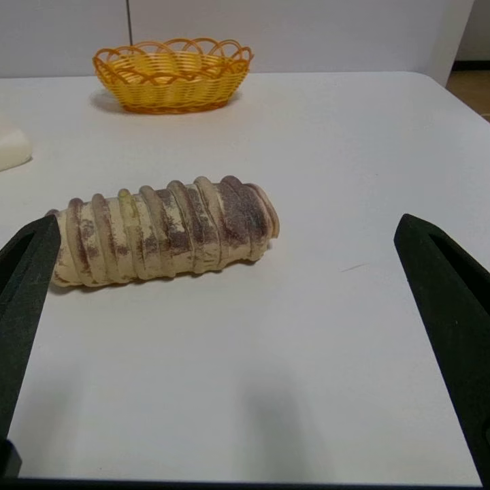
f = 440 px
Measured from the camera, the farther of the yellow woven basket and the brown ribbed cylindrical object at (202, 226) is the yellow woven basket.
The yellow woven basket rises 5.3 cm from the table.
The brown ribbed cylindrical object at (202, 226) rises 4.4 cm from the table.
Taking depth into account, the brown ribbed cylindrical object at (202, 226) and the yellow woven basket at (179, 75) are 27.0 cm apart.
